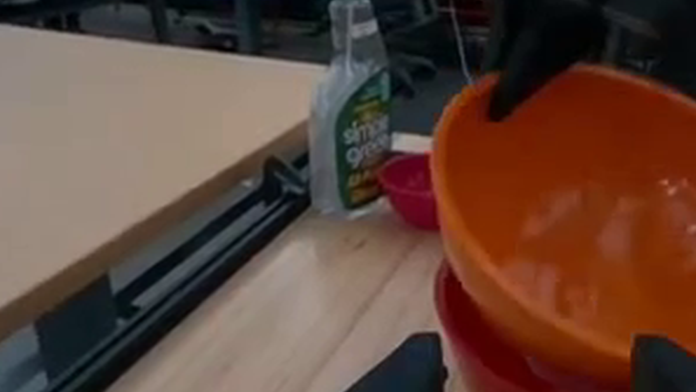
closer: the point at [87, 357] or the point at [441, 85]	The point at [87, 357]
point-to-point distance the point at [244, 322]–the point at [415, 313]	13.8 cm
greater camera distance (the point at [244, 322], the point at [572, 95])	The point at [244, 322]
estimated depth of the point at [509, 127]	44.8 cm
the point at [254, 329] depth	61.8 cm
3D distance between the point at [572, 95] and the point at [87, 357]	37.9 cm
